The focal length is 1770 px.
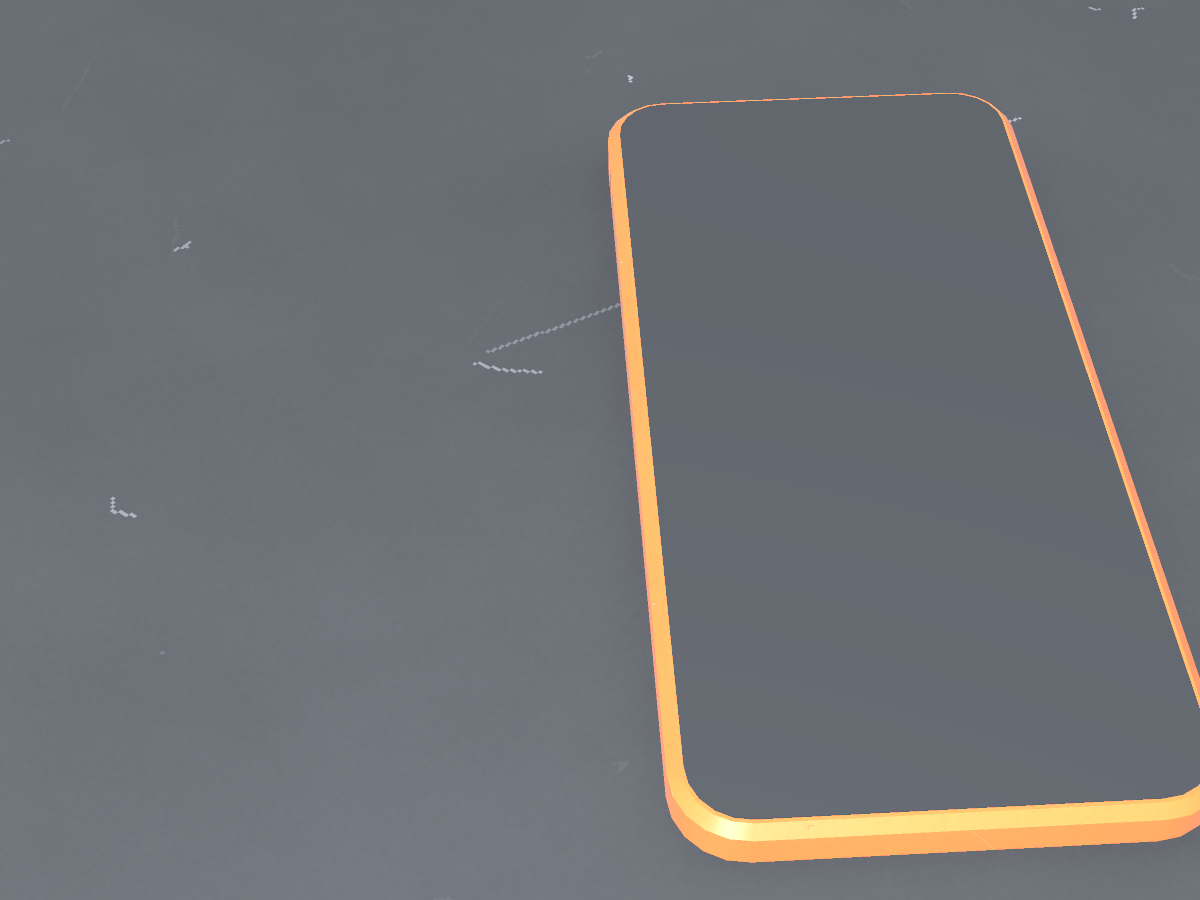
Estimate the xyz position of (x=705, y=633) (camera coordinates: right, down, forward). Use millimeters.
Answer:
(13, 23, 225)

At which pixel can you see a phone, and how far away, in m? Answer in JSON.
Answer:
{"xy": [883, 494], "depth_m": 0.240}

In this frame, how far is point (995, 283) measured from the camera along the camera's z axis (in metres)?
0.268

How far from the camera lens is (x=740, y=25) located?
0.328 m

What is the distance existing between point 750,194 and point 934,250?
31mm

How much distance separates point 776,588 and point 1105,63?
14.3cm

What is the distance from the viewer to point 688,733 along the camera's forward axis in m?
0.215

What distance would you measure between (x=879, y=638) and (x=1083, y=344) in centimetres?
6.5

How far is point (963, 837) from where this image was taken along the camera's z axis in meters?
0.209

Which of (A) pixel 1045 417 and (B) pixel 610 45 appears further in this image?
(B) pixel 610 45

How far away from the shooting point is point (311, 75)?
318 millimetres

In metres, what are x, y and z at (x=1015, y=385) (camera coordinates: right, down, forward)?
(0.060, -0.009, 0.254)

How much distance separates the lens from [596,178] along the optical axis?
0.979 feet

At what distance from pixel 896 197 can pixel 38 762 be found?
154 millimetres

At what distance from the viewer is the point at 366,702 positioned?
22.8 centimetres

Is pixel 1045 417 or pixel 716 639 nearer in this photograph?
pixel 716 639

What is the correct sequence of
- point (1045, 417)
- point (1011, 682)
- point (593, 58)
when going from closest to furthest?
point (1011, 682)
point (1045, 417)
point (593, 58)

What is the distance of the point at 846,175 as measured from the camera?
0.286 m
